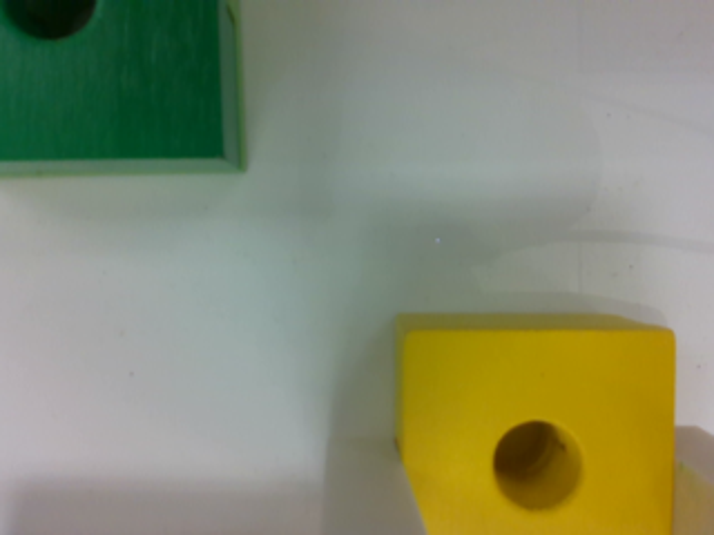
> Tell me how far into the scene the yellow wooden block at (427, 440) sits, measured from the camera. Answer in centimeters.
Roughly 12.5 centimeters.
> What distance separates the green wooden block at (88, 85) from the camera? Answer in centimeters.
Depth: 12.3 centimeters.
